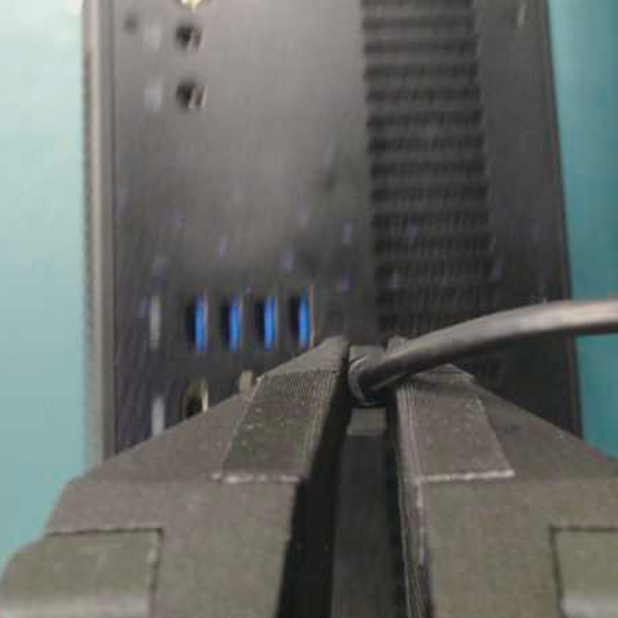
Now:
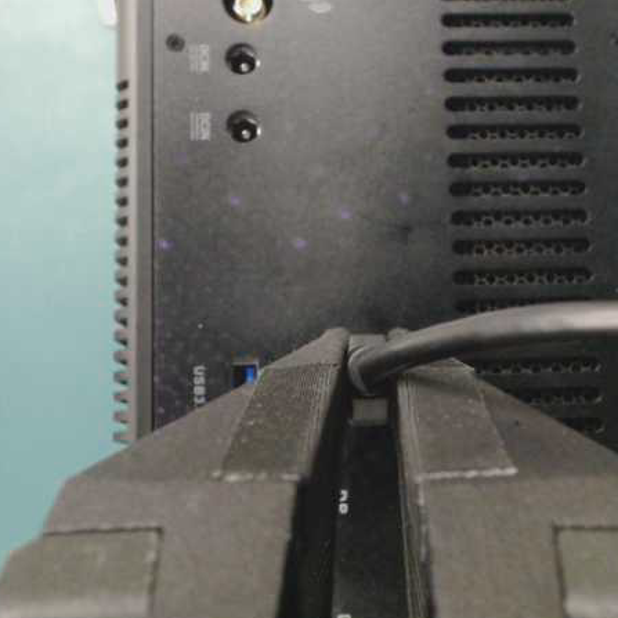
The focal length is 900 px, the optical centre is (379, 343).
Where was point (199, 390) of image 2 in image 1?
[155, 320]
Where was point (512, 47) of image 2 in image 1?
[420, 22]
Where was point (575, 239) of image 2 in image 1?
[477, 188]
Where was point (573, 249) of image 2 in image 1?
[475, 196]
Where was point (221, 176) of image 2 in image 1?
[171, 137]
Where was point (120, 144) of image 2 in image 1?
[85, 115]
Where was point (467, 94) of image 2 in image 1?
[382, 65]
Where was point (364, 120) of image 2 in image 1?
[293, 89]
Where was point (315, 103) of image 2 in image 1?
[251, 74]
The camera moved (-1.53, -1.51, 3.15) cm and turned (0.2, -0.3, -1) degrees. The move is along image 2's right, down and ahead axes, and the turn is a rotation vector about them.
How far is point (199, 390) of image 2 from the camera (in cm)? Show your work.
Same point in image 1: (155, 320)
Lens distortion: small
With the camera's turn undone = (155, 320) rotated by (-0.2, 0.3, 1) degrees = (160, 319)
Shift in y = 319 - 390 = -71 px
Pixels from centre = 319 - 343 = -24 px
Depth = (focal length * move down - pixels from centre * move ahead) / shift = (900 * (-1.51) - (-24) * 3.15) / (-71) = (-1359 - (-75.6)) / (-71) = -1283.4 / (-71) = 18.1 cm
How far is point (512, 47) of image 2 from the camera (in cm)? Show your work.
Same point in image 1: (420, 22)
Lens distortion: small
With the camera's turn undone = (420, 22) rotated by (-0.2, 0.3, 1) degrees = (430, 26)
Shift in x = 430 - 512 = -82 px
Pixels from centre = 430 - 379 = 51 px
Depth = (focal length * move right - pixels from centre * move ahead) / shift = (900 * (-1.53) - 51 * 3.15) / (-82) = (-1377 - 160.65) / (-82) = -1537.65 / (-82) = 18.8 cm
